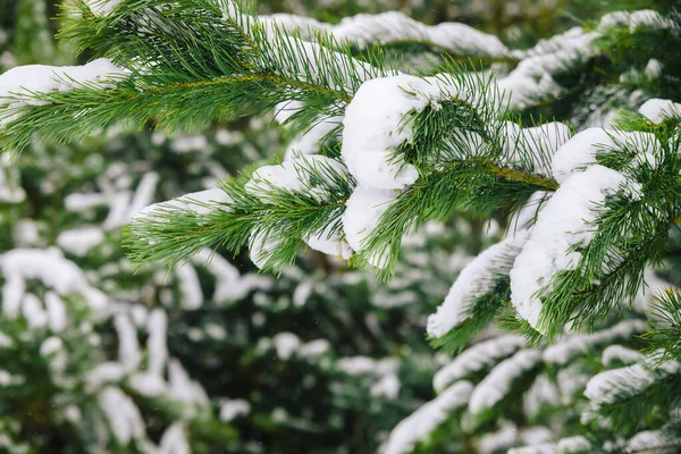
The camera sees the spot at pixel (613, 278) at a depth of 82 cm.
The camera sees the clump of snow at (560, 236) at a depth of 78 cm.
The camera sees the spot at pixel (291, 196) at a depth of 83 cm.
The camera sees the spot at pixel (398, 110) at a depth of 77 cm.
The camera sees the spot at pixel (335, 100) at a depth of 88 cm.
